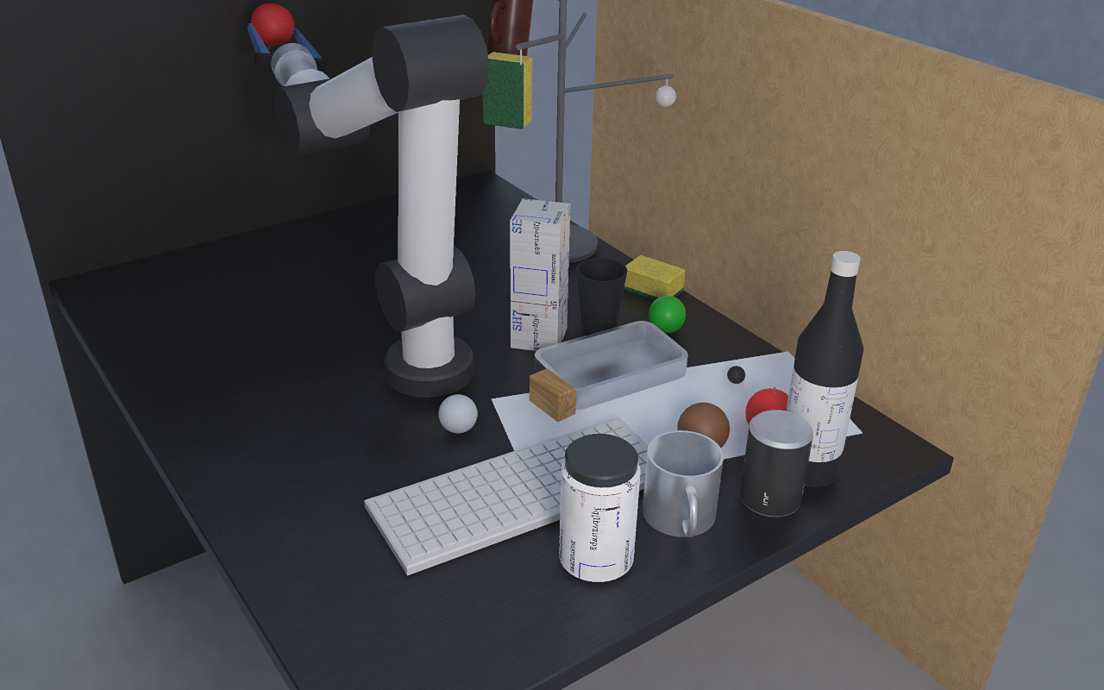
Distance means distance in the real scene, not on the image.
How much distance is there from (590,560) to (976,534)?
0.877 m

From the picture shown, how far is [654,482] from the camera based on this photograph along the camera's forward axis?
1.215m

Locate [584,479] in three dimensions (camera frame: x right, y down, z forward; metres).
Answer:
(0.033, 0.139, 1.096)

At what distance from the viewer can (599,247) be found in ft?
6.097

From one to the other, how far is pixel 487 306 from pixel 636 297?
24.0 centimetres

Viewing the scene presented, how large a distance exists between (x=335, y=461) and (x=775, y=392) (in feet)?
1.882

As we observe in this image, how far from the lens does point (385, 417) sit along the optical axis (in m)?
1.422

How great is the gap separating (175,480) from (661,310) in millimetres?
722

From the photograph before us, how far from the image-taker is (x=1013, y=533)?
1665 millimetres

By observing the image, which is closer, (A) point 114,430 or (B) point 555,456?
(B) point 555,456

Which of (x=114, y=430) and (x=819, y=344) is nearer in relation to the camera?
(x=819, y=344)

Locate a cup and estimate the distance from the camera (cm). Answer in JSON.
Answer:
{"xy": [600, 292], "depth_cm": 156.5}

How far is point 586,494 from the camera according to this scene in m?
1.100

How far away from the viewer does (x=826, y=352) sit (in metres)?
1.215

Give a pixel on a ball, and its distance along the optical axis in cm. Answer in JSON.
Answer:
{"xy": [705, 422], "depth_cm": 132.5}

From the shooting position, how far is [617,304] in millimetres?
1591

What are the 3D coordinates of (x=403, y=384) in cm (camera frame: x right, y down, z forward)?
(-20.4, 5.4, 145.5)

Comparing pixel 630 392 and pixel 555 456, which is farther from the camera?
pixel 630 392

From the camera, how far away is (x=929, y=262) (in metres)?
1.645
